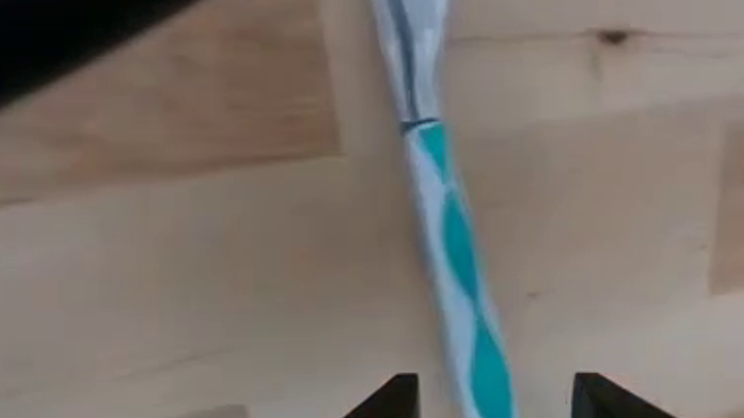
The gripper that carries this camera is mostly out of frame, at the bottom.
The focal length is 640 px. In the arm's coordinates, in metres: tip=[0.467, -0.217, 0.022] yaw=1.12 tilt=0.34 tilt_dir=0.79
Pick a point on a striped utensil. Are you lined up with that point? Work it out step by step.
Striped utensil: pixel (468, 332)
Going straight down, the gripper lands at: (475, 361)
Error right in the image: about -0.002 m
Error up in the image: about 0.006 m
Image right, in the arm's axes = (cos(yaw), sin(yaw)) = (cos(1.12), sin(1.12)) = (0.436, 0.900)
Image up, in the arm's axes = (-sin(yaw), cos(yaw)) = (-0.900, 0.436)
Move = error right * image right + error up * image up = -0.002 * (0.436, 0.900) + 0.006 * (-0.900, 0.436) = (-0.006, 0.001) m
Target = tip + move = (0.467, -0.217) + (-0.006, 0.001) = (0.461, -0.216) m
Length of the move = sqrt((-0.006)^2 + 0.001^2) = 0.006 m
Lined up (within 0.02 m)? 0.006 < 0.02, so yes
